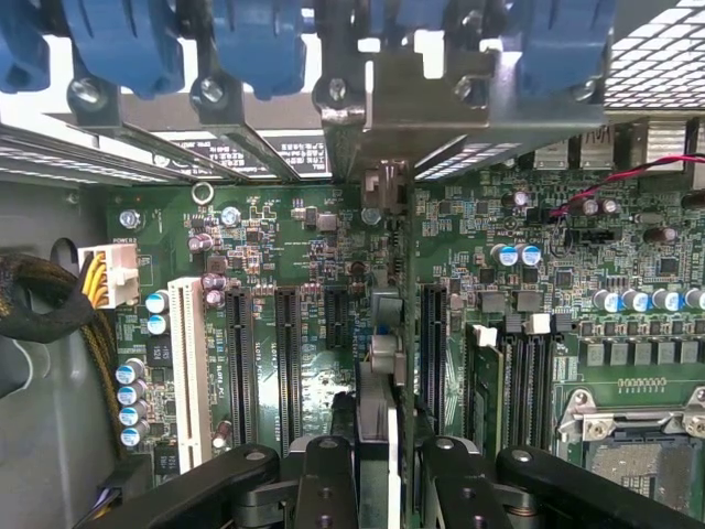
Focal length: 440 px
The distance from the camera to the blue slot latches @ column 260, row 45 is 2in.
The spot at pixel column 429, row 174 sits 6in from the camera.
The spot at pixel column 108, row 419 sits 7in from the camera.
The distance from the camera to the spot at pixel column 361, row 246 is 7in.
